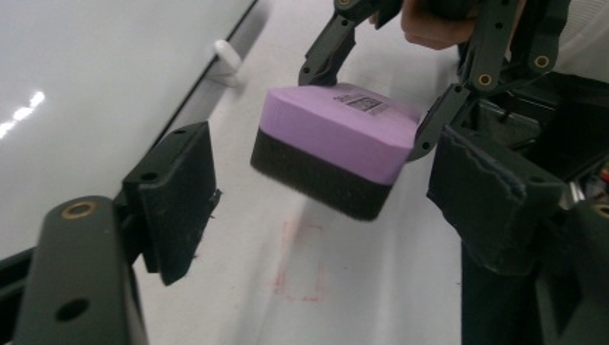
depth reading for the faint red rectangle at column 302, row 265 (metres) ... 0.18
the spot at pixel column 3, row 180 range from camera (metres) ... 0.12
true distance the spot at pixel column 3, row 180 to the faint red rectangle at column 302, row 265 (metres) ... 0.14
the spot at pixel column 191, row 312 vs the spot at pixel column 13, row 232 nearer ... spot at pixel column 13, row 232
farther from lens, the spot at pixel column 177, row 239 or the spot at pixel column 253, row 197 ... spot at pixel column 253, row 197
